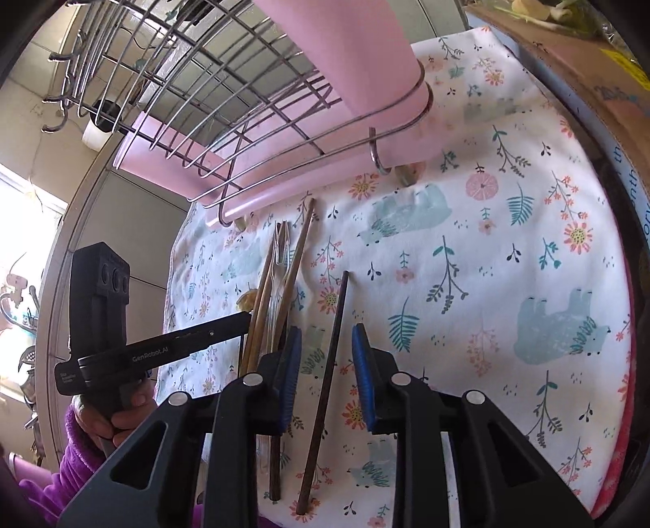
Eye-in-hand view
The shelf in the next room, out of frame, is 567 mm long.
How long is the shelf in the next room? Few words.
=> 567 mm
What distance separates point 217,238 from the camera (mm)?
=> 302 mm or so.
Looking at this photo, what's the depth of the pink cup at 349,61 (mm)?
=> Somewhere near 97 mm.
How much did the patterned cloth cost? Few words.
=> Can't tell from the photo
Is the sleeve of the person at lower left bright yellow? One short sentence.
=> No, the sleeve is purple.
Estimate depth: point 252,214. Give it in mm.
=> It's roughly 269 mm from the lens.
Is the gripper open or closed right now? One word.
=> Open
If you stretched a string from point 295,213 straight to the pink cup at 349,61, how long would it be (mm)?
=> ~143 mm
